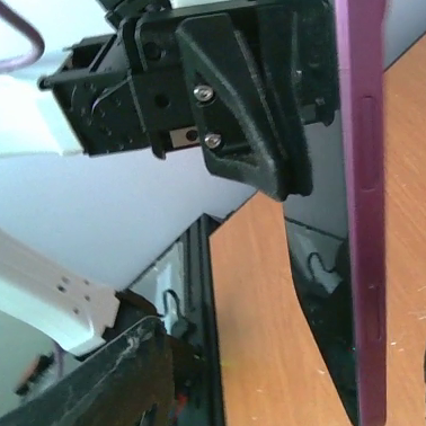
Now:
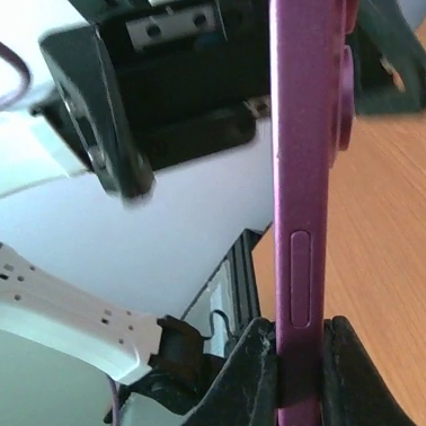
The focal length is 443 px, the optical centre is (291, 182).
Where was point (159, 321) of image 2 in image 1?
[117, 294]
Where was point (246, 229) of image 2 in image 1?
[204, 214]
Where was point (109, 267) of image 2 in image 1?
[54, 232]
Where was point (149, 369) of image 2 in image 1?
[102, 341]
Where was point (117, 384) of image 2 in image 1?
[66, 354]
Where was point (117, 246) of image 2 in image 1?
[68, 211]
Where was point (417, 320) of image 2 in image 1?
hidden
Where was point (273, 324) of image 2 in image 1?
on the gripper
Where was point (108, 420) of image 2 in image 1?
[21, 393]
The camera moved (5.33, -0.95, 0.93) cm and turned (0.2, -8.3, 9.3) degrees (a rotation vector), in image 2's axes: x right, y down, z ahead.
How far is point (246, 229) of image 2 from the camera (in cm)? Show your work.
In image 1: (204, 214)
Lens distortion: small
Corrected for the turn = (204, 214) rotated by (-0.2, 8.3, -9.3) degrees = (275, 223)
Disparity in x = 275 − 246 = 29 px
Pixels from centre = 275 − 291 = -16 px
Depth = (focal length × move right − pixels from centre × move ahead) ÷ disparity = (443 × 5.33 − (-16) × 0.93) ÷ 29 = (2361.19 − (-14.88)) ÷ 29 = 2376.07 ÷ 29 = 81.9 cm
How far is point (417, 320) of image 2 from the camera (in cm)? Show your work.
In image 1: hidden, so can't triangulate
Estimated depth ≈ 38.1 cm
